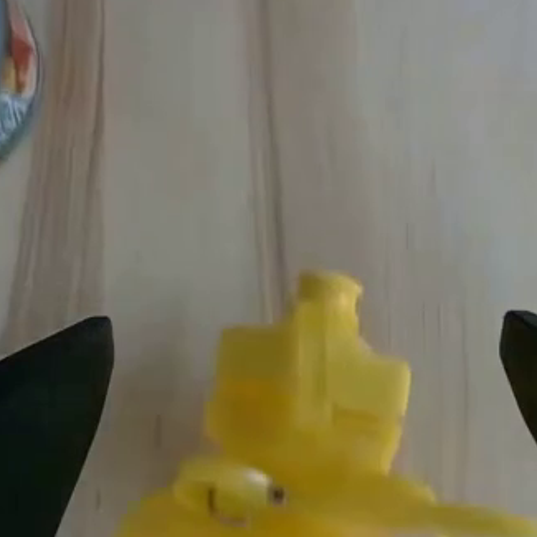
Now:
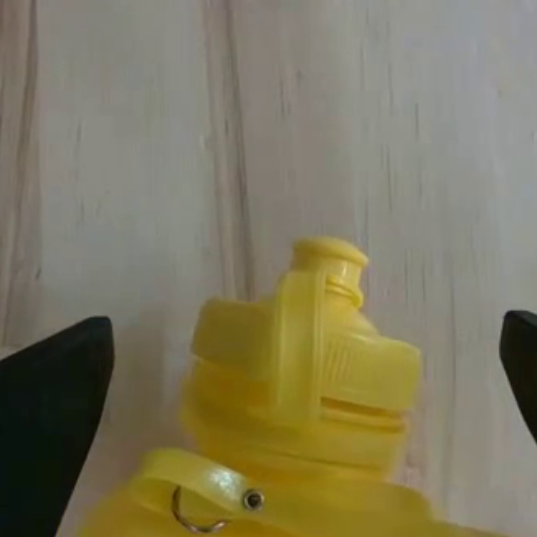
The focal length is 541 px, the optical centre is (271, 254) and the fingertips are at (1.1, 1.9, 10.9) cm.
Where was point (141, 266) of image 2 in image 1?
[189, 297]
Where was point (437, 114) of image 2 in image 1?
[448, 175]
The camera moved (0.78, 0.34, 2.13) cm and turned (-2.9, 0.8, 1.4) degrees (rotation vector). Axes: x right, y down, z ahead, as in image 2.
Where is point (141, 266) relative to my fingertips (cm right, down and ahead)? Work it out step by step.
Match in image 1: (189, 297)
Lens distortion: small
With the camera's turn undone = (189, 297) rotated by (2.9, -0.8, -1.4) degrees = (182, 272)
Shift in x = 182 - 141 = 41 px
Pixels from centre = 182 - 271 = -89 px
Depth = (focal length * move right - pixels from centre * move ahead) / shift = (541 * 0.78 - (-89) * 2.13) / 41 = (421.98 - (-189.57)) / 41 = 611.55 / 41 = 14.9 cm
Right of the camera = (x - centre x) * depth / focal length = (141 - 271) * 14.9 / 541 = -3.6 cm
Down from the camera = (y - centre y) * depth / focal length = (266 - 254) * 14.9 / 541 = 0.3 cm
Offset = (right, down, depth) - fingertips = (-3.6, 0.3, 14.9) - (1.1, 1.9, 10.9) = (-4.7, -1.6, 4.0) cm
Is that point where the fingertips would close? no
